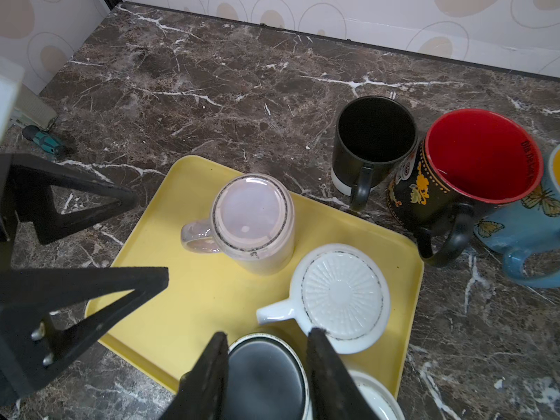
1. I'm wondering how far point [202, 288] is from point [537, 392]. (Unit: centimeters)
39.0 cm
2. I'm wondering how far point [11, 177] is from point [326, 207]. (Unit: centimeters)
31.1 cm
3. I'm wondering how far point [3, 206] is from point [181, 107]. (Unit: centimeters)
35.4 cm
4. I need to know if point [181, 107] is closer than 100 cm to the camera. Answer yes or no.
yes
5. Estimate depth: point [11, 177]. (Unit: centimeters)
14.3 cm
